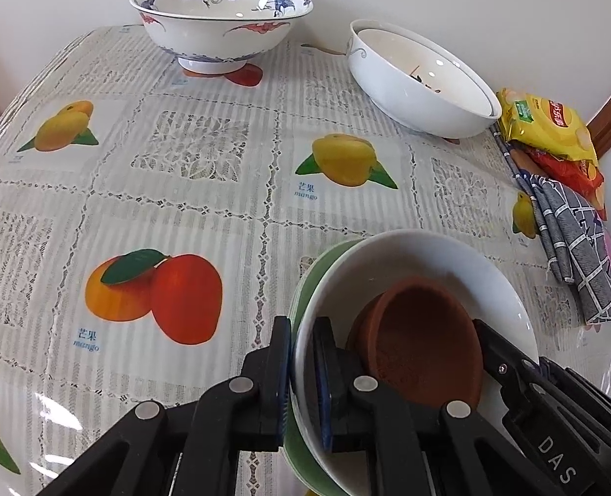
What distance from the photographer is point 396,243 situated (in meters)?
0.125

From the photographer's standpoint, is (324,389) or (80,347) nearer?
(324,389)

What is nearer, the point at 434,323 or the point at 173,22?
the point at 434,323

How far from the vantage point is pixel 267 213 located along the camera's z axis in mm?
197

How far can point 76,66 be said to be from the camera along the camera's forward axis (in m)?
0.219

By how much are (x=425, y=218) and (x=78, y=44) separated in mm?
456

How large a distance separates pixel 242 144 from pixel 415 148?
0.530 feet

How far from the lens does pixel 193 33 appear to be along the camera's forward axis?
7.16 inches

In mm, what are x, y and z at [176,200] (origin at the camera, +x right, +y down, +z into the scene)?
(-83, -31, 183)

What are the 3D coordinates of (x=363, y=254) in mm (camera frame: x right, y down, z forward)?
(22, 3, 115)

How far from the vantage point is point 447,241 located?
0.131 meters

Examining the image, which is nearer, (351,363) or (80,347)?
(351,363)

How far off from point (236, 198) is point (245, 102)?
0.108 metres

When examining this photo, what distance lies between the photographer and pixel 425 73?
1.104 feet

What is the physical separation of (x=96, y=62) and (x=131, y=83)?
0.271ft

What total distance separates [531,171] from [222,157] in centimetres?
41.2

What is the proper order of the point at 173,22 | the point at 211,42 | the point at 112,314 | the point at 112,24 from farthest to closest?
the point at 112,24 → the point at 211,42 → the point at 173,22 → the point at 112,314

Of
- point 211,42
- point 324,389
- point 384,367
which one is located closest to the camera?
point 324,389

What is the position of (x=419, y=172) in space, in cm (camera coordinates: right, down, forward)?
(10.3, -6.8, 25.6)

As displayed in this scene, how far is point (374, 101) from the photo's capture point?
0.914 ft

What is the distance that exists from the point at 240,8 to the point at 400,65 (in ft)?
0.706

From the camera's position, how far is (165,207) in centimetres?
17.8

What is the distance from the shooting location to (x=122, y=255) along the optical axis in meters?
0.156
